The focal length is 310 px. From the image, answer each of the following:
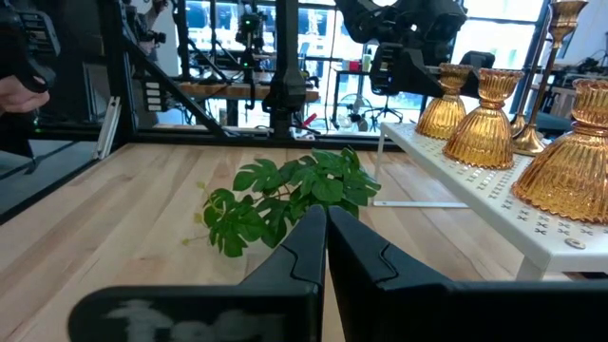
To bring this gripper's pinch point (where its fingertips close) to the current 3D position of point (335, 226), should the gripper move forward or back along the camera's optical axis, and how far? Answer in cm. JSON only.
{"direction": "back", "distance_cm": 2.1}

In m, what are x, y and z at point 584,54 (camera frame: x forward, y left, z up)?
(3.056, -2.804, 1.160)

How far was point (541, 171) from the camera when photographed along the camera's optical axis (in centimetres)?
22.7

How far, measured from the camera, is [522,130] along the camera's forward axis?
0.366 metres

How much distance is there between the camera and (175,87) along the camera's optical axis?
2.310 feet

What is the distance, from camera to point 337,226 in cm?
8.7

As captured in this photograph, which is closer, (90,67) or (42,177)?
(42,177)

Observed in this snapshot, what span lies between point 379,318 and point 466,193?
0.223 meters

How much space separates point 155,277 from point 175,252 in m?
0.045

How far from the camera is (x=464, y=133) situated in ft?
1.028

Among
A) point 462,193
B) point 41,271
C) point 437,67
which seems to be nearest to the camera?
point 462,193

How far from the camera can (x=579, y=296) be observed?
1.40 inches

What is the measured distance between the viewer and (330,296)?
316 mm

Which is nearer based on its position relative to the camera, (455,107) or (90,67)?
(455,107)

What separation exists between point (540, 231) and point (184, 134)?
0.715m

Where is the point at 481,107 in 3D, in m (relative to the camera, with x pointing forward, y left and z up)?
(0.312, -0.181, 0.064)

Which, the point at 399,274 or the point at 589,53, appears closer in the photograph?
the point at 399,274

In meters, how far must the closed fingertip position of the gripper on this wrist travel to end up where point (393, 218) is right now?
0.392

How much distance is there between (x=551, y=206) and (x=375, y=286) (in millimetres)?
226

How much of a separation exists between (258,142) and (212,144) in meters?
0.112

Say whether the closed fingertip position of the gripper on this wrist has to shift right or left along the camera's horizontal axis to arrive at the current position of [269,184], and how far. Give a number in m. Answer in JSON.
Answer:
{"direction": "left", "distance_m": 0.046}

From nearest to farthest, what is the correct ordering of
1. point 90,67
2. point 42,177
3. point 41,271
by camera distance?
point 41,271
point 42,177
point 90,67

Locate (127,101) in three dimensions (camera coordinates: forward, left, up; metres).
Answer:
(0.698, 0.397, 0.159)

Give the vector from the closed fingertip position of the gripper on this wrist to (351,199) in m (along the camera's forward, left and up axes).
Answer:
(0.175, -0.034, -0.007)

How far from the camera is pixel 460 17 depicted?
0.416 meters

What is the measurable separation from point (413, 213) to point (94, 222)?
462mm

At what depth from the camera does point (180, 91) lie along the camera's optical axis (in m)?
0.710
